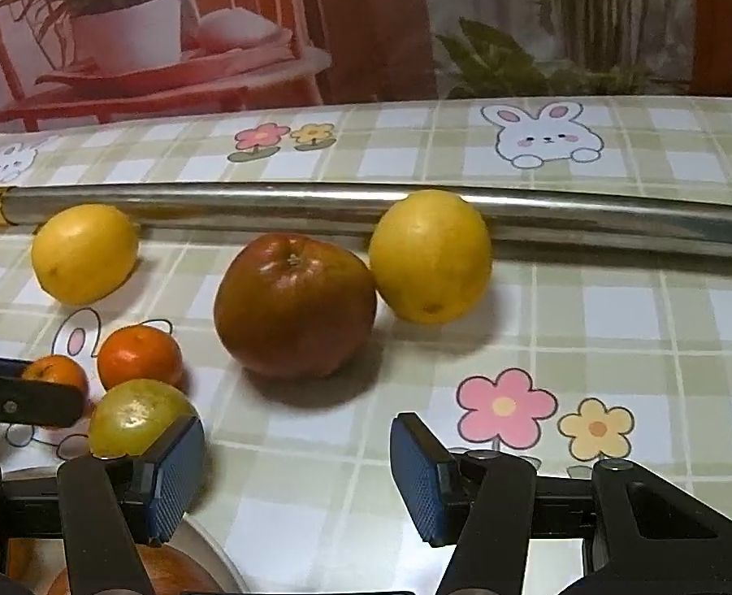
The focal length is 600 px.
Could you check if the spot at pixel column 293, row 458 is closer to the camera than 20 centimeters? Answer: no
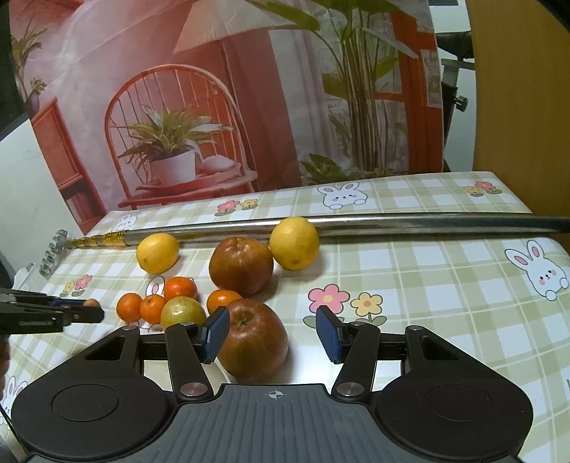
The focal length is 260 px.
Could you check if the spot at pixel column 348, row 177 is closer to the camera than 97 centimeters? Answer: yes
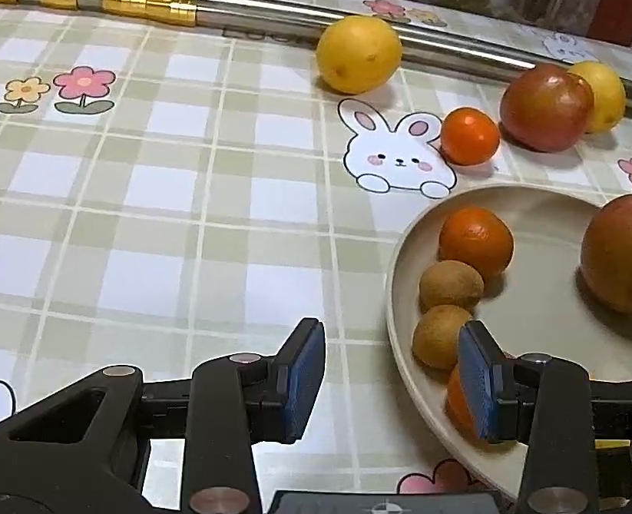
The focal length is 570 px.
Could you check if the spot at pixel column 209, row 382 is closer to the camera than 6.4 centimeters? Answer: no
